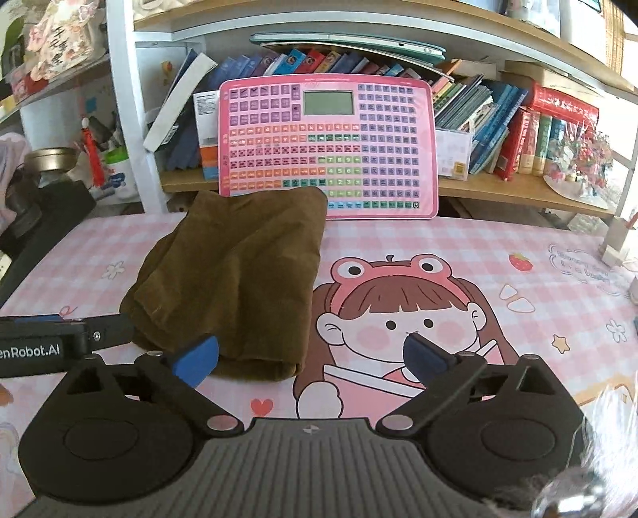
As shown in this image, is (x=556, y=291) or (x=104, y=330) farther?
(x=556, y=291)

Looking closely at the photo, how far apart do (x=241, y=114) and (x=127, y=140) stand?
0.195 metres

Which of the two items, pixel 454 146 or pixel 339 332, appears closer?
pixel 339 332

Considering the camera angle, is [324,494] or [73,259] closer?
[324,494]

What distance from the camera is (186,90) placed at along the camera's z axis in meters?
0.346

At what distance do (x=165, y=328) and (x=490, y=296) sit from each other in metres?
0.316

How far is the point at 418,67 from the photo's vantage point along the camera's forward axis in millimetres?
369

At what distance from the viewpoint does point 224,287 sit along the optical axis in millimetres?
233

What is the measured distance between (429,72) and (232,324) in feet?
1.497

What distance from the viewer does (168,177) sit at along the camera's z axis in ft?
1.557

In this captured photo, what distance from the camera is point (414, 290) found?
0.970 feet

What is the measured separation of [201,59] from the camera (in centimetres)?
32.9

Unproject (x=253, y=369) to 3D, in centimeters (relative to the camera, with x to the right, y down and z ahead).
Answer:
(-4.3, 8.1, 22.0)

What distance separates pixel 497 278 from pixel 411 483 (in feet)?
1.112

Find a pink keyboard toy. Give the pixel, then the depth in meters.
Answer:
[327, 144], 0.385 meters

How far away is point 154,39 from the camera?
0.341m

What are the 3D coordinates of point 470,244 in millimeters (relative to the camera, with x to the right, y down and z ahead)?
(217, -28, 359)

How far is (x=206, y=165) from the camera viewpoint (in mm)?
433
